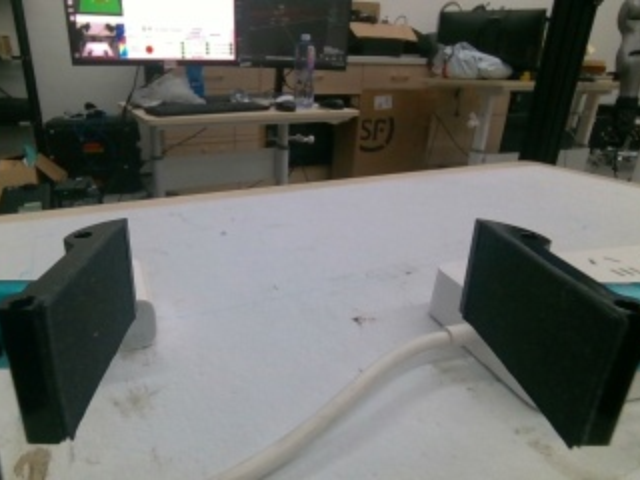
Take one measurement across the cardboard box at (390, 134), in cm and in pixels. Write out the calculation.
Physical size: about 59.4 cm
Edge pixels: (337, 134), (427, 134)
Apparent size = 427 - 337 = 90 px
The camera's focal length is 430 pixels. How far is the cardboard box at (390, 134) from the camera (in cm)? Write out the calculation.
Depth = focal length * physical size / apparent size = 430 * 59.4 / 90 = 283.8 cm
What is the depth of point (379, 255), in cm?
32.5
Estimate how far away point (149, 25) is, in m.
1.55
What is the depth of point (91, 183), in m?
1.82
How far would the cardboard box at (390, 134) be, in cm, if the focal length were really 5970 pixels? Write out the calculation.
Depth = focal length * physical size / apparent size = 5970 * 59.4 / 90 = 3940.2 cm
